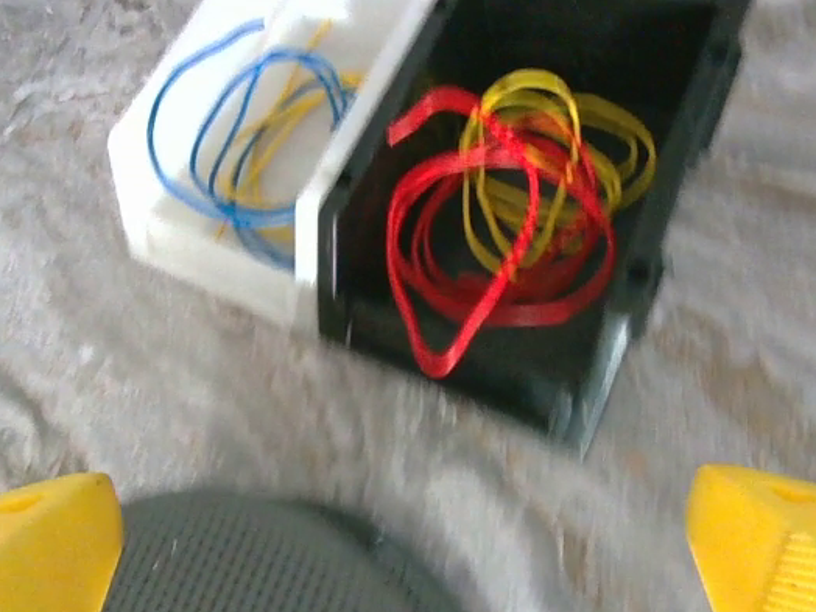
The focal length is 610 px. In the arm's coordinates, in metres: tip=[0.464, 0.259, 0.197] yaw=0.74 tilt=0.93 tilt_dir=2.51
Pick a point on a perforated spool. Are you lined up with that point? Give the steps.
Perforated spool: pixel (228, 567)
Spot straight below the gripper: (517, 541)
Gap right in the image ≈ -0.091 m
Gap up in the image ≈ -0.008 m
Image right, in the arm's axes = (cos(yaw), sin(yaw)) = (cos(0.74), sin(0.74)) = (0.738, 0.674)
Image up, in the arm's axes = (-sin(yaw), cos(yaw)) = (-0.674, 0.738)
Move = gap right × image right + gap up × image up = -0.091 × (0.738, 0.674) + (-0.008) × (-0.674, 0.738) = (-0.062, -0.067) m
Target = tip + move = (0.464, 0.259) + (-0.062, -0.067) = (0.402, 0.192) m
Distance to move = √((-0.062)² + (-0.067)²) = 0.091 m
Lined up (within 0.02 m)? 0.091 ≥ 0.02, so no
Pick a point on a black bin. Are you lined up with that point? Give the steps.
Black bin: pixel (642, 41)
Spot straight below the gripper: (517, 541)
Gap right in the image ≈ 0.079 m
Gap up in the image ≈ 0.187 m
Image right, in the arm's axes = (cos(yaw), sin(yaw)) = (cos(0.74), sin(0.74)) = (0.738, 0.674)
Image up, in the arm's axes = (-sin(yaw), cos(yaw)) = (-0.674, 0.738)
Move = gap right × image right + gap up × image up = 0.079 × (0.738, 0.674) + 0.187 × (-0.674, 0.738) = (-0.068, 0.191) m
Target = tip + move = (0.464, 0.259) + (-0.068, 0.191) = (0.396, 0.450) m
Distance to move = √((-0.068)² + 0.191²) = 0.203 m
Lined up (within 0.02 m)? 0.203 ≥ 0.02, so no
